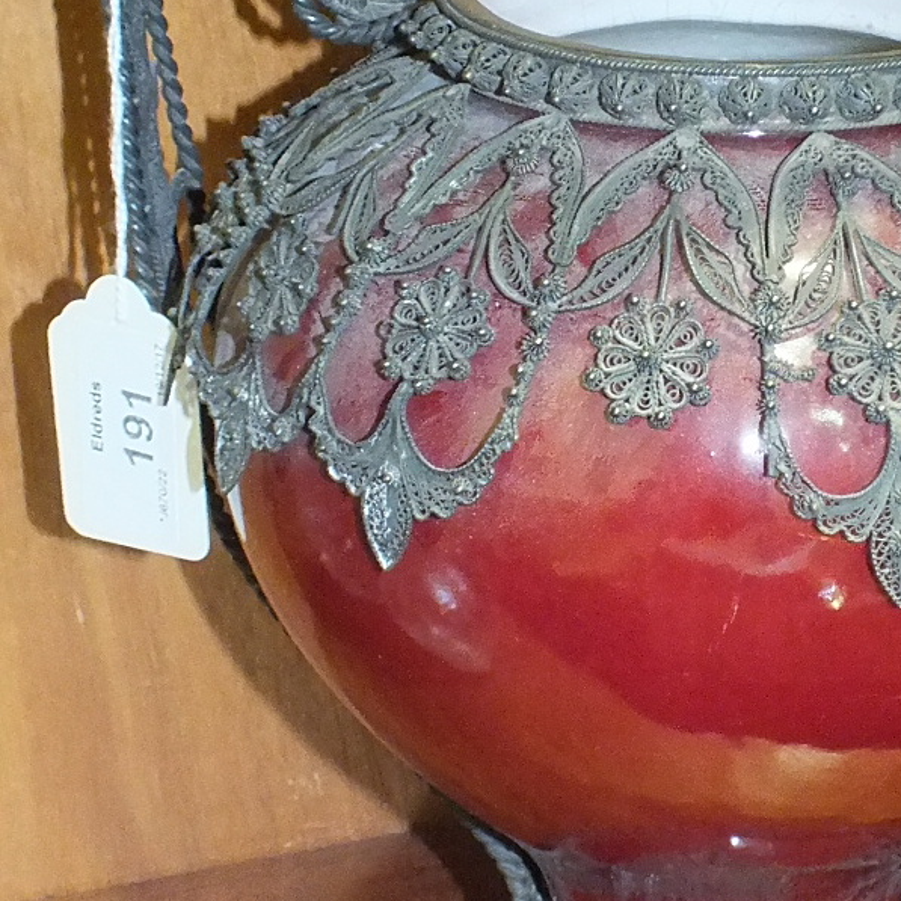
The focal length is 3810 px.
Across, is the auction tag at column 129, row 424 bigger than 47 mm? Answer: no
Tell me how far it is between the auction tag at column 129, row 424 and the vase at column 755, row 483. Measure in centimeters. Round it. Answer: About 14 cm.
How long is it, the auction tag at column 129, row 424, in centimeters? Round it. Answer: About 5 cm, I think.
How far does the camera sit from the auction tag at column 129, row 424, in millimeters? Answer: Around 651 mm.
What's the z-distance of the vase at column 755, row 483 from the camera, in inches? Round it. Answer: The vase at column 755, row 483 sits about 22 in away.
